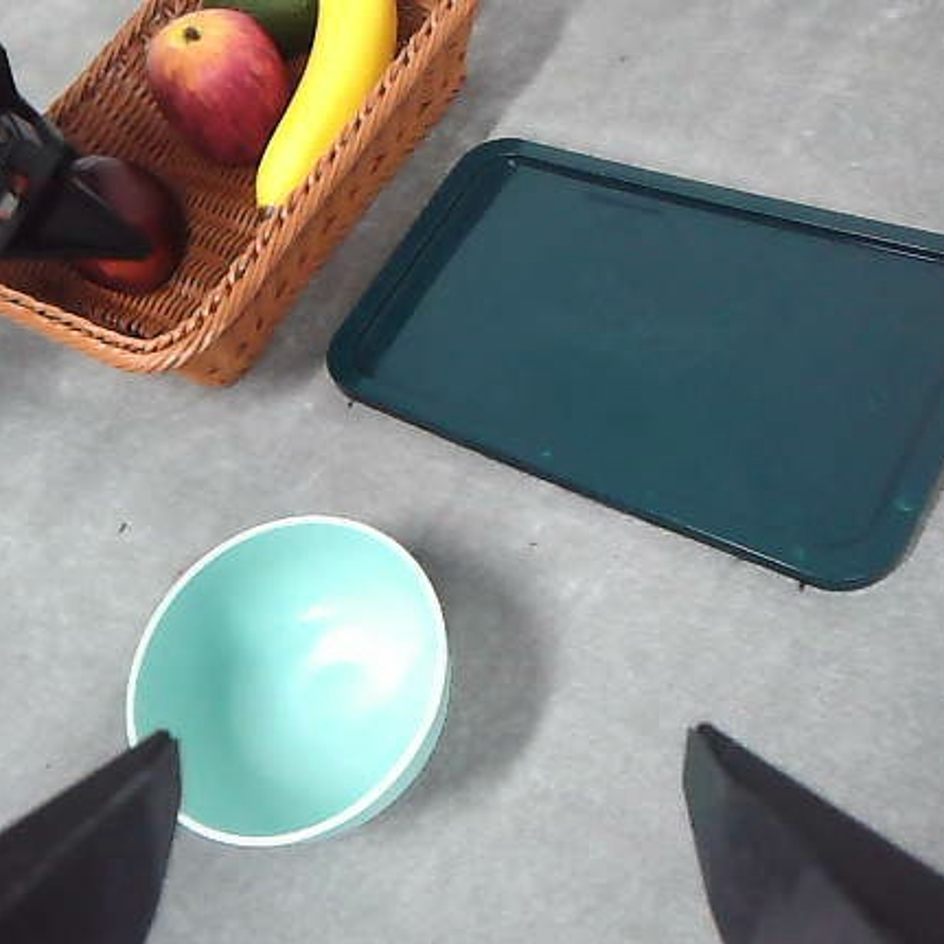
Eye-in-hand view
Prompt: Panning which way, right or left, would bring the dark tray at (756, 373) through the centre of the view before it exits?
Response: Right.

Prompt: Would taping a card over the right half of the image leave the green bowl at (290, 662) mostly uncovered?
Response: Yes.

